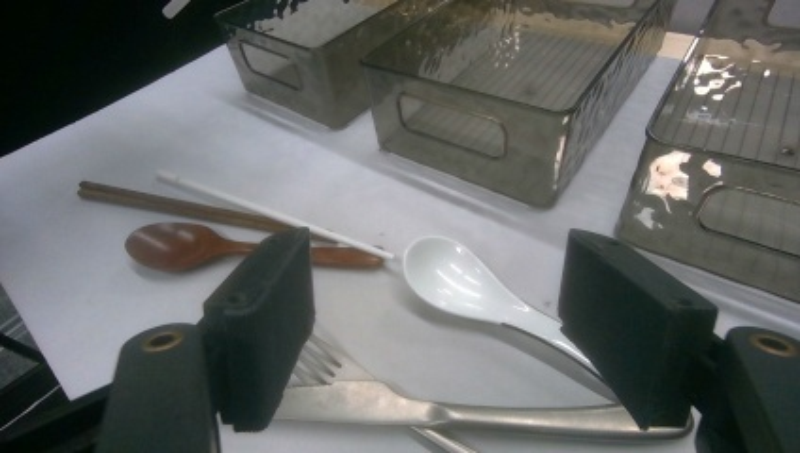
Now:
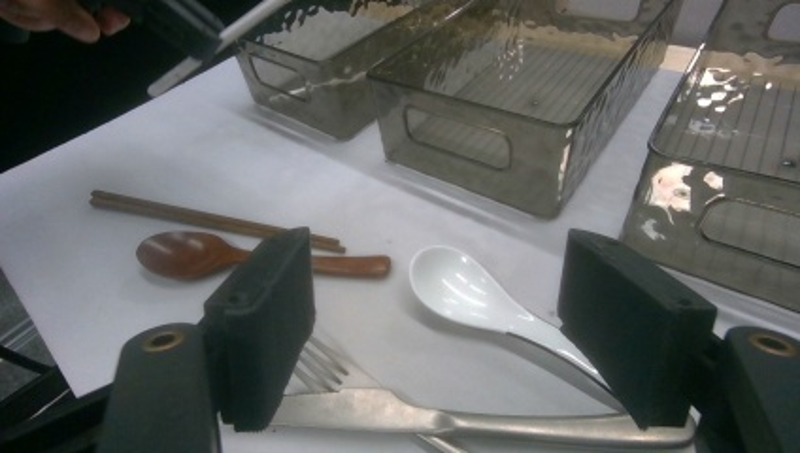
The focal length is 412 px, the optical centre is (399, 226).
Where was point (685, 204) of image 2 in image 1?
[683, 193]
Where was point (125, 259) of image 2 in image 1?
[114, 251]
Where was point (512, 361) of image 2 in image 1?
[507, 352]
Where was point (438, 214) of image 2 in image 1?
[433, 204]
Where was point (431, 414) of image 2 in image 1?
[425, 406]
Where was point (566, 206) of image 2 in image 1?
[562, 195]
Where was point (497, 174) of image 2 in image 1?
[492, 163]
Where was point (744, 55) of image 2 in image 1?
[743, 42]
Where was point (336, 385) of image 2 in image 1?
[329, 378]
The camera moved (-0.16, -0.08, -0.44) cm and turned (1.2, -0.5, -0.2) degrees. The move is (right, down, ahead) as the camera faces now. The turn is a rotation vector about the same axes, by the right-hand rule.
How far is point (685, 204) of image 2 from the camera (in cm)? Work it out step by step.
Same point in image 1: (683, 193)
Lens distortion: small
With the camera's turn undone = (683, 193) rotated by (-1.2, 0.5, 0.2) degrees = (688, 202)
Parallax in x = 688 - 685 = 3 px, too small to triangulate
Depth by eye ≈ 20.6 cm
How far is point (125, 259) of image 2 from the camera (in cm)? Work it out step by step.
Same point in image 1: (114, 251)
Lens distortion: small
With the camera's turn undone = (114, 251) rotated by (-1.2, 0.5, 0.2) degrees = (119, 259)
Parallax in x = 119 - 125 = -6 px, too small to triangulate
Depth by eye ≈ 31.3 cm
